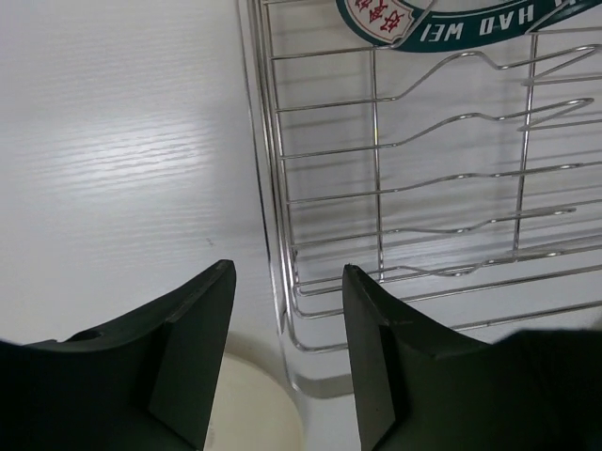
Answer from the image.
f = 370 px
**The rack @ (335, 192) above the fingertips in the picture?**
yes

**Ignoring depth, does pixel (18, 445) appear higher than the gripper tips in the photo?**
no

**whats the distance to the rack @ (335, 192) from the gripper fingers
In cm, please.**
13.9 cm

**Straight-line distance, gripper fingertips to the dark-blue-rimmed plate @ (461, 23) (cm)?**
19.5 cm

